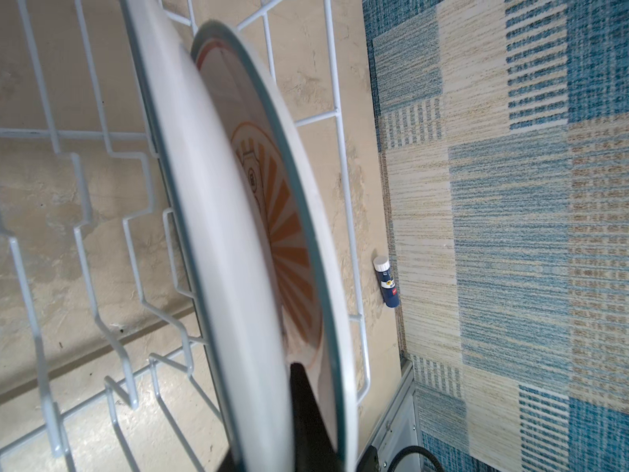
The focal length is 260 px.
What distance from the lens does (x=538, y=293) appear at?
47.5cm

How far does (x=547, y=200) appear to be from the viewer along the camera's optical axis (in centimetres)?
44.0

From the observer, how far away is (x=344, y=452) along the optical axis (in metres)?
0.066

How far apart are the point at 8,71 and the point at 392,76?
0.539 meters

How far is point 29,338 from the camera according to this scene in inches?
5.36

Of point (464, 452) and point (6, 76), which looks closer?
point (6, 76)

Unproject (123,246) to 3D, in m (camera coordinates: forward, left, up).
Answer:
(0.174, 0.137, -0.007)

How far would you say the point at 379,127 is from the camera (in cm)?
55.4

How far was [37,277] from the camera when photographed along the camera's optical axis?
0.138m

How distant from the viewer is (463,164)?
487 mm

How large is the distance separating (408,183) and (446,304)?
0.784 ft

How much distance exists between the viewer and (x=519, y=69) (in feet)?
1.367

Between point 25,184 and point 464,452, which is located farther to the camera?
point 464,452

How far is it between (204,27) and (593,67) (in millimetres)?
504

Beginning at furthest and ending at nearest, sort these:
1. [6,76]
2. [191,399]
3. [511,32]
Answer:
[511,32], [191,399], [6,76]

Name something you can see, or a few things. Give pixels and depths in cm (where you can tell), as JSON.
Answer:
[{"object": "small blue-white tube", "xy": [387, 282], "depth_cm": 49.0}, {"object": "plate", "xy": [213, 229]}]

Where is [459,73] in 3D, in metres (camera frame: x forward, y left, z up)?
(0.457, -0.233, 0.249)

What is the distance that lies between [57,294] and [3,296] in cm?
2.4
